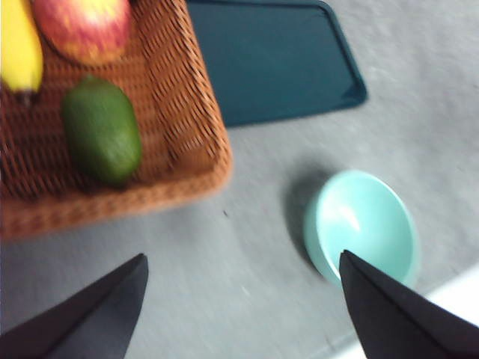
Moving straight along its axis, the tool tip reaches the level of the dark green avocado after 13 cm.
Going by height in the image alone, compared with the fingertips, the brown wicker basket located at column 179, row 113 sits higher.
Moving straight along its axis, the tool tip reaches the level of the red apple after 17 cm.
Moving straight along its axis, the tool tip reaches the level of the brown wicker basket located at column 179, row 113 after 20 cm.
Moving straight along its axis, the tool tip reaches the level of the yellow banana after 16 cm.
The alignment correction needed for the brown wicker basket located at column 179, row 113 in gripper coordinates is 6 cm left and 2 cm up.
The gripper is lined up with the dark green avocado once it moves 10 cm left and 2 cm up.
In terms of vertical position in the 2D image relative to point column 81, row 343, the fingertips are further up.
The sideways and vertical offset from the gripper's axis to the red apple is 12 cm left and 9 cm up.
